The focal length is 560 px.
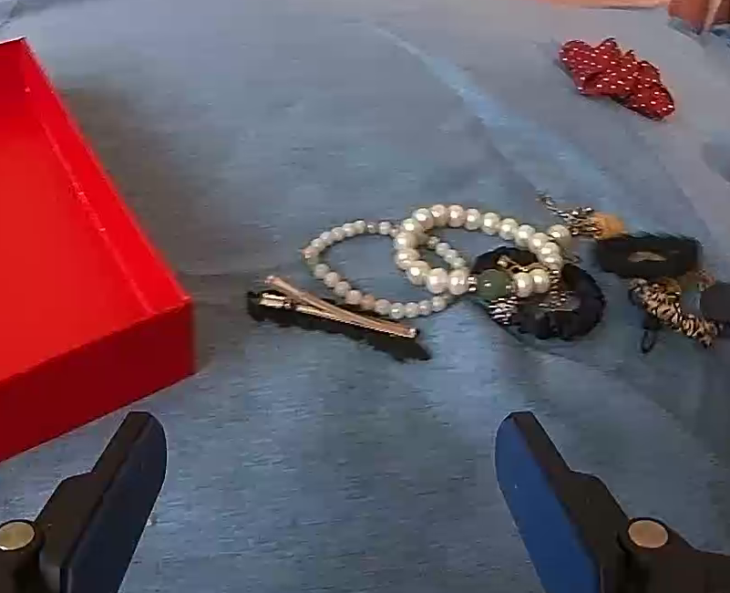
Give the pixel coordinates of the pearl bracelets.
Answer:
(432, 252)

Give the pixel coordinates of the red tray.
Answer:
(118, 247)

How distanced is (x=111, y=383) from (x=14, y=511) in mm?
50

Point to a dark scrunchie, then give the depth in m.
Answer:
(546,292), 0.216 m

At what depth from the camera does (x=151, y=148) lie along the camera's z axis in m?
0.259

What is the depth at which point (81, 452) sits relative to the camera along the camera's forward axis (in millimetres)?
149

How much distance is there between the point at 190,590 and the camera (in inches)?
5.06

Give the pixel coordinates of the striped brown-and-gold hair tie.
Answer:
(683, 314)

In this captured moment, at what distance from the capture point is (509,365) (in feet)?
0.639

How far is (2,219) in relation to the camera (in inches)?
7.94

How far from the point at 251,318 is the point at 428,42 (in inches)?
11.99

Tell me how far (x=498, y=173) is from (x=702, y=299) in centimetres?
12.8

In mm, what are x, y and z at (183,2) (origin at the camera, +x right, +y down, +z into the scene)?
(-149, -245, 403)

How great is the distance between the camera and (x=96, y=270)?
19.6 cm

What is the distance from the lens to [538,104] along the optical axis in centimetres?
36.0

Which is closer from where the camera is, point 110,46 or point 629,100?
point 110,46

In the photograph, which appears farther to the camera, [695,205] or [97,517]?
[695,205]

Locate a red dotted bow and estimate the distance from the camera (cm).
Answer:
(614, 77), 37.0 cm

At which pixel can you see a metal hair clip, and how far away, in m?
(336,314), 0.197 m

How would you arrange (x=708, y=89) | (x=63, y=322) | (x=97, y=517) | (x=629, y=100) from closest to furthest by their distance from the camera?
(x=97, y=517) → (x=63, y=322) → (x=629, y=100) → (x=708, y=89)

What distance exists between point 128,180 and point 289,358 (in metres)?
0.123

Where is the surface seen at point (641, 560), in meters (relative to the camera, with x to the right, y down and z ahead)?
(0.040, 0.038, 0.067)

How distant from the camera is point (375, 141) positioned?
0.960ft
